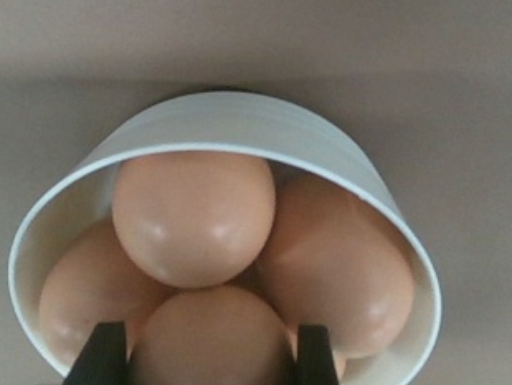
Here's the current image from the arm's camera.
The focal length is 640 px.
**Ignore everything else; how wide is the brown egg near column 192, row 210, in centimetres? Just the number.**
3.8

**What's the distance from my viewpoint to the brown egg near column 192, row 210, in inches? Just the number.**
5.8

